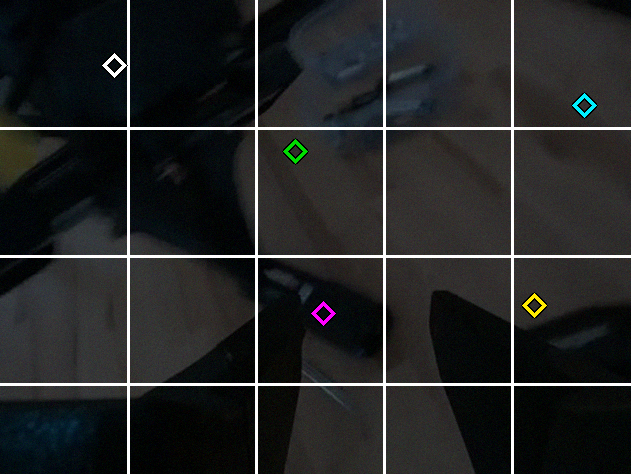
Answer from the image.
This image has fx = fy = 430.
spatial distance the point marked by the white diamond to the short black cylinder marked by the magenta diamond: 0.200 m
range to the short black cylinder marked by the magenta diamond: 0.302 m
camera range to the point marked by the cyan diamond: 0.325 m
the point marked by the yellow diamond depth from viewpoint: 0.262 m
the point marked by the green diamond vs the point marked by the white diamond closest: the point marked by the white diamond
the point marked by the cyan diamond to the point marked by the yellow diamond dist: 0.176 m
